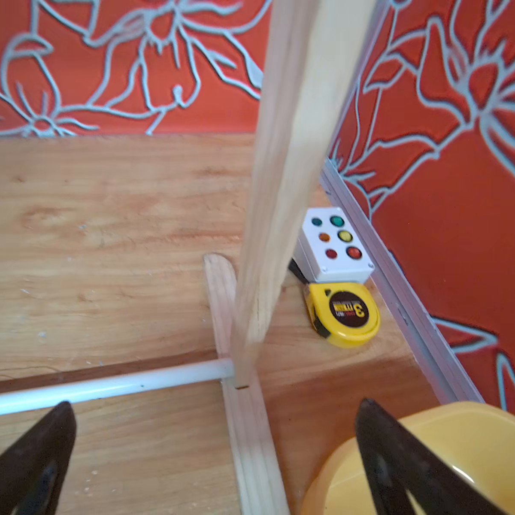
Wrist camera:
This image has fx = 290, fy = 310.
(1) Compute the depth of the tape measure in camera coordinates.
Solution: 25.6 cm
(2) Does the tape measure fit in 10 cm of space side to side?
Solution: yes
